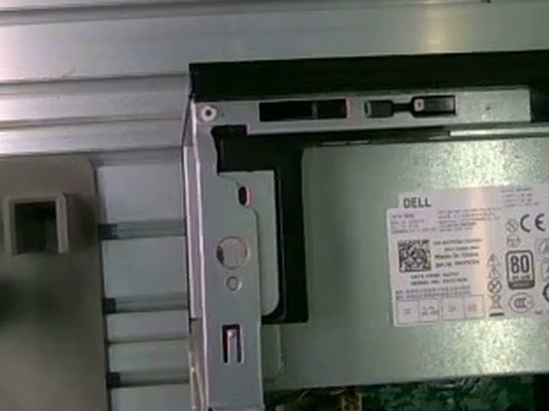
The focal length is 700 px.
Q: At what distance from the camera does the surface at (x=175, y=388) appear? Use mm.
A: Approx. 372 mm.
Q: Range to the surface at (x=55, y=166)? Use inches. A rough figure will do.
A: Approx. 14 in.
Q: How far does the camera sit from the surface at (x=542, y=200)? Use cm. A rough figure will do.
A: Approx. 23 cm.
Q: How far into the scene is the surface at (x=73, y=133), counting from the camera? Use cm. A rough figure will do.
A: Approx. 37 cm.
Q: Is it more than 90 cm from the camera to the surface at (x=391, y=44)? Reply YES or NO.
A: NO.
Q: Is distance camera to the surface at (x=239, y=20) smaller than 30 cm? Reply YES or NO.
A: NO.
